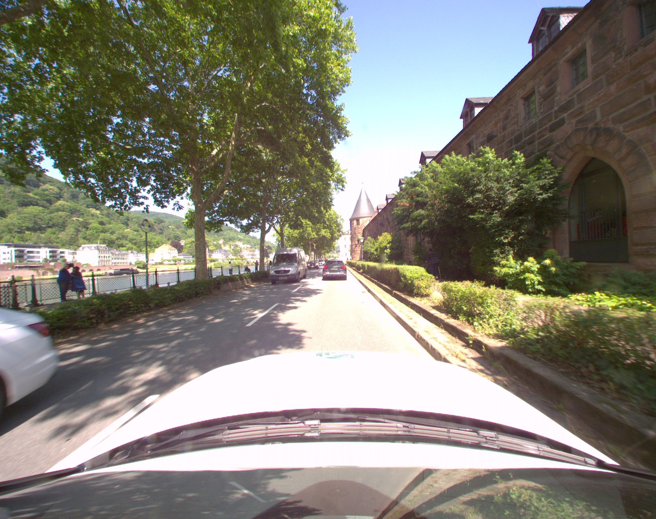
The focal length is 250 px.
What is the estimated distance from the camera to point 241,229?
36.4 meters

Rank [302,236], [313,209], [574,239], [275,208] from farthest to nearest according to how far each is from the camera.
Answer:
1. [302,236]
2. [313,209]
3. [275,208]
4. [574,239]

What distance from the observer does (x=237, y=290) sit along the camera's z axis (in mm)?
14035

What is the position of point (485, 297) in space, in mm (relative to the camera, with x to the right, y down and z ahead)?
(2549, 647, 4086)

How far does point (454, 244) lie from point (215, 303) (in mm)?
11539

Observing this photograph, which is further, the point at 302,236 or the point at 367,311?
the point at 302,236

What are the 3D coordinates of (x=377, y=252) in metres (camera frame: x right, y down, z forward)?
(6.65, -0.85, 36.63)

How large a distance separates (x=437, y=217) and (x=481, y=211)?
236 cm

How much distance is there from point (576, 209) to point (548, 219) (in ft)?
5.29

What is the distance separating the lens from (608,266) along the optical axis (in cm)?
749

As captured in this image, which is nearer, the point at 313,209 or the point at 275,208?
the point at 275,208

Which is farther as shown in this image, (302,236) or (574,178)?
(302,236)

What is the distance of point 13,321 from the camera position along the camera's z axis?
2.50 meters

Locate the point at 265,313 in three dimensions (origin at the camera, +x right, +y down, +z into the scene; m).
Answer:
(-1.95, 1.58, 7.12)

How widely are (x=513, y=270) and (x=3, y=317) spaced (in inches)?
447

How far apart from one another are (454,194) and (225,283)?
1243 centimetres

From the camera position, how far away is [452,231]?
13.1 metres

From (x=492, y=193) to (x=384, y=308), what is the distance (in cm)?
582

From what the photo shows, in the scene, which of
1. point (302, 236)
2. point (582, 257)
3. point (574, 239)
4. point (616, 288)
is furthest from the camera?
point (302, 236)

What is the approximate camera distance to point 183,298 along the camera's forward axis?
32.3 feet

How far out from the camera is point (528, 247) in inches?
356

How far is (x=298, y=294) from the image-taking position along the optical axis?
1076 centimetres

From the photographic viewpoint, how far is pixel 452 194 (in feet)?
34.9
